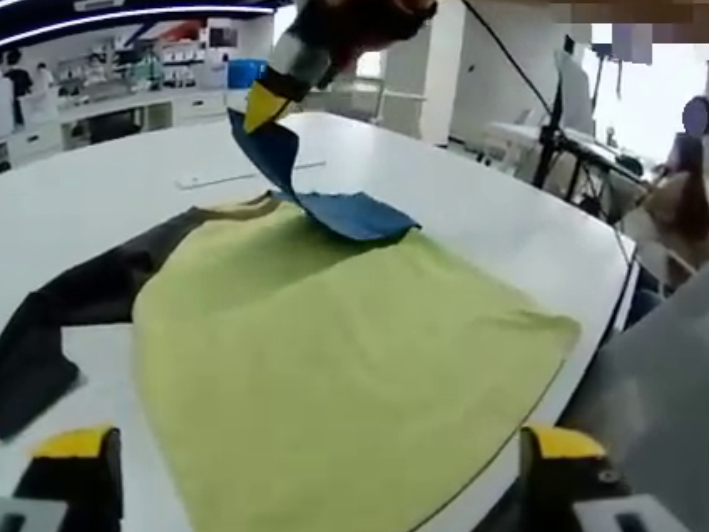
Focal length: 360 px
**Question:** please estimate depth for the yellow shirt @ (326,393)
a) 0.231 metres b) 1.002 metres c) 2.089 metres d) 0.481 metres
**Answer:** a

**Question:** Given pixel (233,442) and pixel (437,425), return the one closer to the camera.
a) pixel (437,425) b) pixel (233,442)
**Answer:** b

**Question:** Distance between the yellow shirt @ (326,393) and pixel (437,425) please
a) 0.080 metres b) 0.037 metres
**Answer:** a

**Question:** How distant is pixel (233,442) from pixel (423,114)?
a) 8.802 metres b) 4.679 metres
**Answer:** b

**Question:** Pixel (239,485) further away than pixel (69,454)?
a) Yes b) No
**Answer:** a

